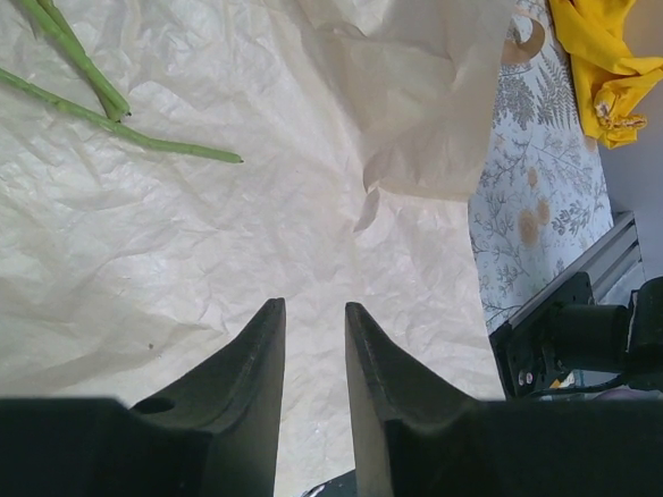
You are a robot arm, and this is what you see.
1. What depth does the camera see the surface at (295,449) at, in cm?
27 cm
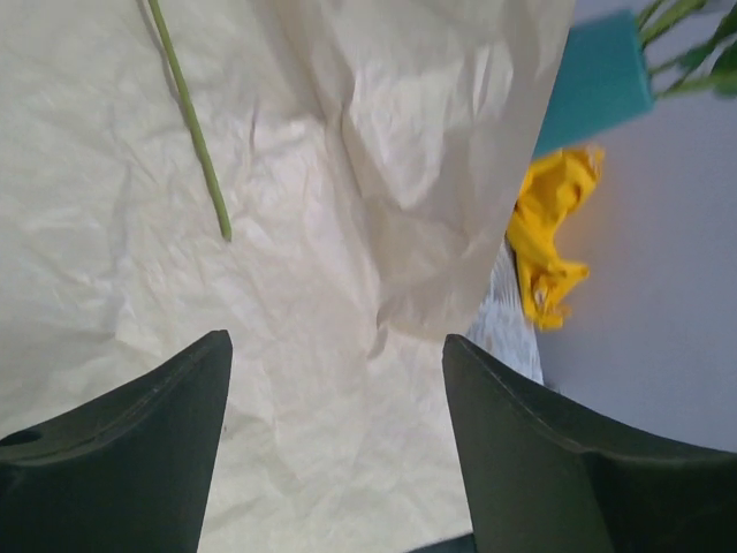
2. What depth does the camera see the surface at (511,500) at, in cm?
9 cm
